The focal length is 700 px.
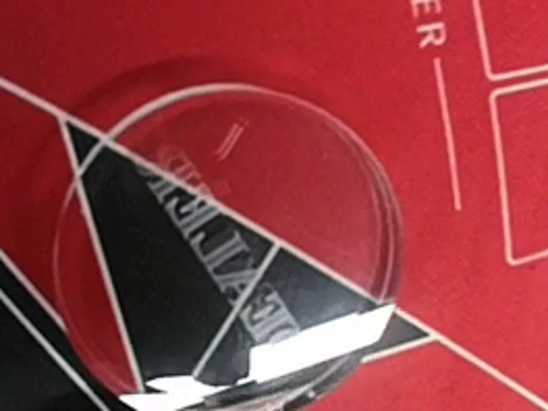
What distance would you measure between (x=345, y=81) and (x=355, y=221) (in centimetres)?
2.4

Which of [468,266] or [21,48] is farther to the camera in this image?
[468,266]

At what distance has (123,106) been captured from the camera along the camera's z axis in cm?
11.4

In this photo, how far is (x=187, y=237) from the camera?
11.7 centimetres

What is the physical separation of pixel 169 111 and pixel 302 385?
0.055 metres

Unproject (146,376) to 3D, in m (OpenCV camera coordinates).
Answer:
(-0.023, 0.031, 0.122)

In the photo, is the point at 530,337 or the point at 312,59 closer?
the point at 312,59

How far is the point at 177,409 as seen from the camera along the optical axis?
0.125 metres

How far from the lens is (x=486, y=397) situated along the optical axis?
0.146 metres

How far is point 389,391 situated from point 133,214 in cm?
6.4

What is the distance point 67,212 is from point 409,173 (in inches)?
2.44

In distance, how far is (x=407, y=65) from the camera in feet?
0.406

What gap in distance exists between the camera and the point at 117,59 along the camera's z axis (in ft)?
0.367

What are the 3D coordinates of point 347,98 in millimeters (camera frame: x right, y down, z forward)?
(13, -19, 123)

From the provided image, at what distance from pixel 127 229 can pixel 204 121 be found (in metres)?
0.022

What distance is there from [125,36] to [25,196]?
32 mm

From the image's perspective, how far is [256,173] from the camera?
0.119m

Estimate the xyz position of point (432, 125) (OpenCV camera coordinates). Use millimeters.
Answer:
(29, -15, 127)

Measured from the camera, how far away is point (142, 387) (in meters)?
0.122

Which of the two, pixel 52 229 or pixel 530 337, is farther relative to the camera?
pixel 530 337

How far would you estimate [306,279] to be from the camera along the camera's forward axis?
12.4 centimetres
